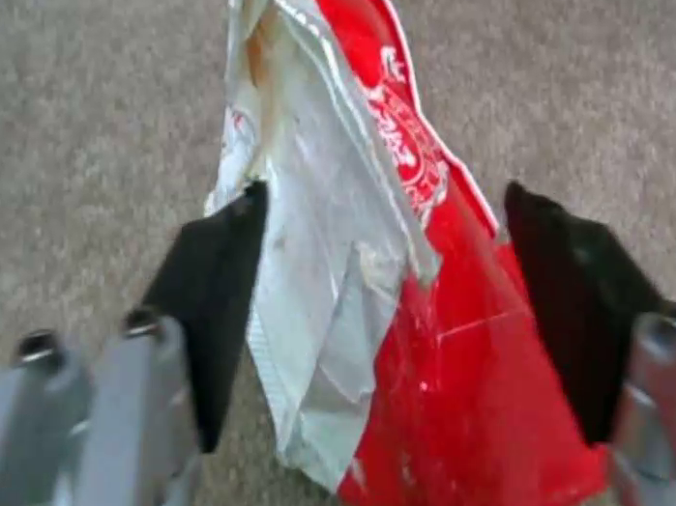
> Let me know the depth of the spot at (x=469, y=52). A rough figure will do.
0.18 m
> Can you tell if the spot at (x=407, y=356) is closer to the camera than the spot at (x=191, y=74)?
Yes
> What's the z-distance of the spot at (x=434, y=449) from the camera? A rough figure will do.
0.10 m
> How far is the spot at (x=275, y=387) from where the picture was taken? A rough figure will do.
0.13 m
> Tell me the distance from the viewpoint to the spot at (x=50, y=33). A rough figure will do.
0.17 m
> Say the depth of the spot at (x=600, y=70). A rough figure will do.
0.19 m
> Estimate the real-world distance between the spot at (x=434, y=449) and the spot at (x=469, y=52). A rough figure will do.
0.13 m
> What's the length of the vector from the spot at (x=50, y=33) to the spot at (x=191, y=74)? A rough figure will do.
0.05 m
